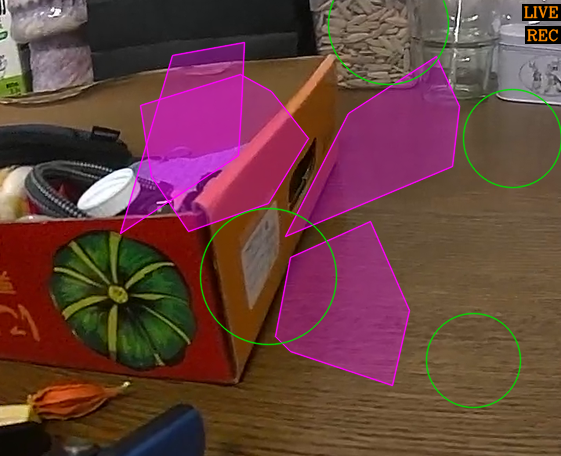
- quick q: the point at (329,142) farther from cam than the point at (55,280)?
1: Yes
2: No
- 1: Yes
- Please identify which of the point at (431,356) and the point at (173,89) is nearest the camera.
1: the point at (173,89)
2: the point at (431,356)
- 2: the point at (431,356)
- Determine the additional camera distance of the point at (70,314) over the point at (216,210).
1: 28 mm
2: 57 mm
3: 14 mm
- 1: 28 mm
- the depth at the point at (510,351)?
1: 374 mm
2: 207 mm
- 2: 207 mm
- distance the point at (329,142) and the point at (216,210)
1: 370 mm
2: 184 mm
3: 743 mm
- 2: 184 mm
